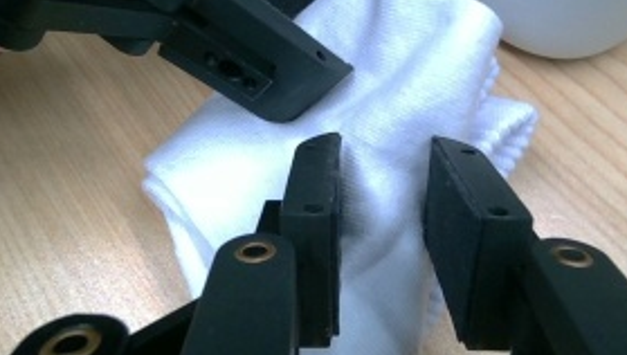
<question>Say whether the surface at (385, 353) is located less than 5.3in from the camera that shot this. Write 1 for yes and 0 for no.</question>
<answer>1</answer>
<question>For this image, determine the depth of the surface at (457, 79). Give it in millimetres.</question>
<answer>108</answer>
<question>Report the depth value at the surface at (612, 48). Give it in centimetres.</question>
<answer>15.5</answer>
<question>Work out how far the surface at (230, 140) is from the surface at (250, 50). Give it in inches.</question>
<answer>0.9</answer>
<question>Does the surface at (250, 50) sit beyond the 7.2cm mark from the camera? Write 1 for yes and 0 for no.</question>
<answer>1</answer>
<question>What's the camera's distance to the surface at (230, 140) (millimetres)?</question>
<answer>114</answer>
